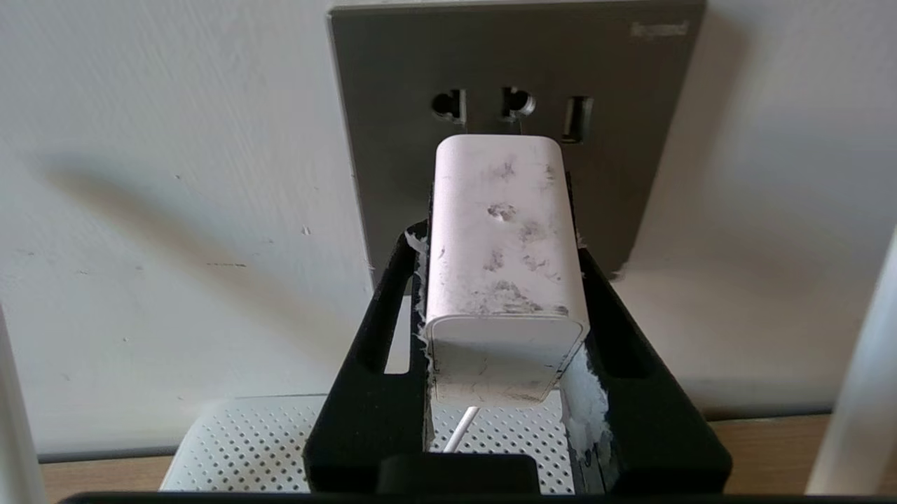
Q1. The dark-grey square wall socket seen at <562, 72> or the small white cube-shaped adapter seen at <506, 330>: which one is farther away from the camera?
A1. The dark-grey square wall socket.

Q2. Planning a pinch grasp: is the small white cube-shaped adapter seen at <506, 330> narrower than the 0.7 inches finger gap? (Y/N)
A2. N.

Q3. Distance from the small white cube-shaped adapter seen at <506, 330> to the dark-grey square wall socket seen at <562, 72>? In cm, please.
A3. 6.5 centimetres.

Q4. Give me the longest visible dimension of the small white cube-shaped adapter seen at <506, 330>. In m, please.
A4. 0.063 metres.

